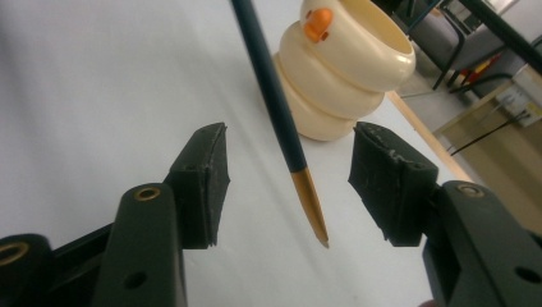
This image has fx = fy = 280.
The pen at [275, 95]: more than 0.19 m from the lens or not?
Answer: Nope
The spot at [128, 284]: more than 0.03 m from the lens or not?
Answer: Yep
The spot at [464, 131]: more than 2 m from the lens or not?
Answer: Nope
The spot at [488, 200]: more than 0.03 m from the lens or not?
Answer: Yep
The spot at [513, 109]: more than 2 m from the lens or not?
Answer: Nope
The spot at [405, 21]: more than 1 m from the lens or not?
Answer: Yep
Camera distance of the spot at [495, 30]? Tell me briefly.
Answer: The depth is 0.900 m.
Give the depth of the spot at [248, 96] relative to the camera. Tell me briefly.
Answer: Looks like 0.248 m.
